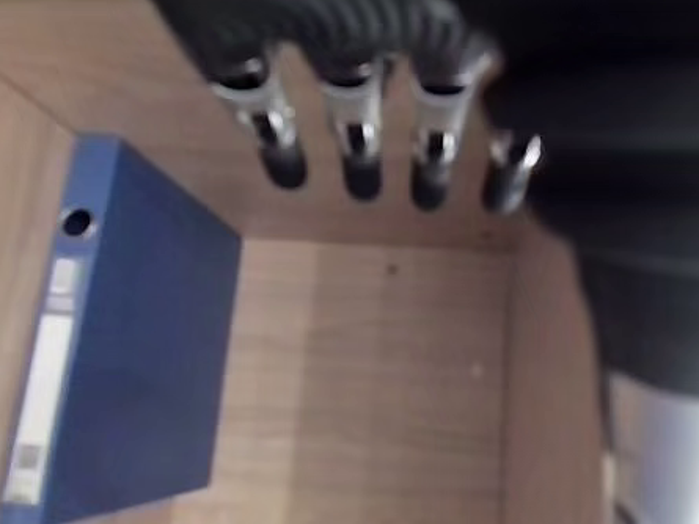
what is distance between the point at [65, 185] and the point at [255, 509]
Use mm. Best guess: 344 millimeters.
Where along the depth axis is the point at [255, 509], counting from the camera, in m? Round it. Looks like 0.49 meters.
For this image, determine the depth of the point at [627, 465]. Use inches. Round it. Around 4 inches.
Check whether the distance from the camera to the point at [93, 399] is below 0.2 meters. No
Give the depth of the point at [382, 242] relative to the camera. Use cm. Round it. Somewhere near 55 centimeters.
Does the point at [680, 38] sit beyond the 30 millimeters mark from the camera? Yes
